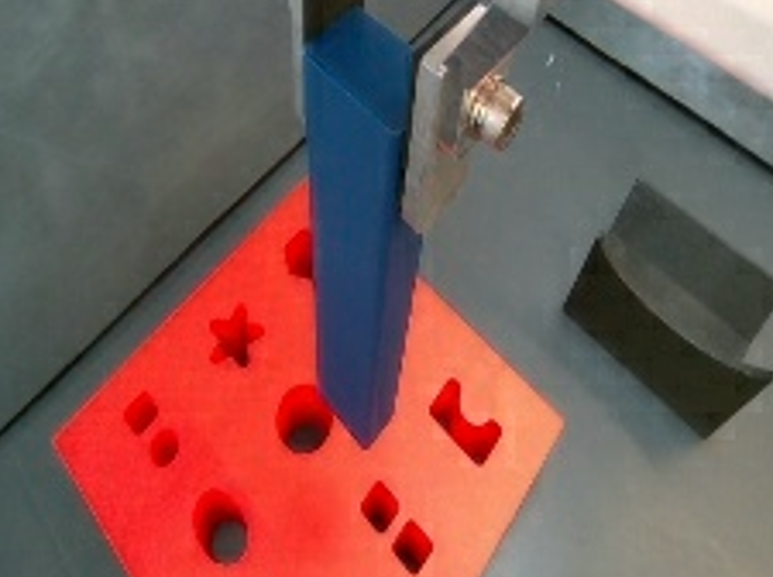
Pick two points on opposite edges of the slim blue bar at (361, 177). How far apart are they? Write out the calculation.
Actual span: about 14.3 cm
Edges: (355, 11), (371, 440)
Apparent span = sqrt((371 - 355)^2 + (440 - 11)^2) = 429 px
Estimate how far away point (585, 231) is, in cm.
46.3
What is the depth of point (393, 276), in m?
0.164
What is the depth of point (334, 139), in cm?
14.3
